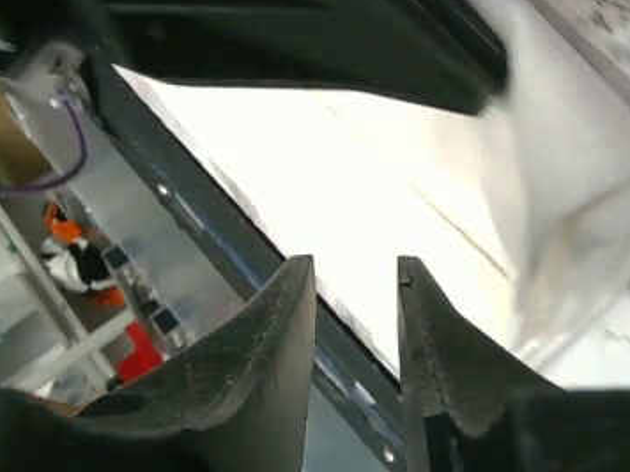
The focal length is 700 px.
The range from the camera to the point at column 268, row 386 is 9.5 centimeters.
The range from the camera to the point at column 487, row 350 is 9.2 centimeters.
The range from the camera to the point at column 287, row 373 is 11.4 centimeters.
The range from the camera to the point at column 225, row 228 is 45.6 centimeters.
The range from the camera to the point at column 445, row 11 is 13.1 centimeters.
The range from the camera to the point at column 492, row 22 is 13.7 centimeters.
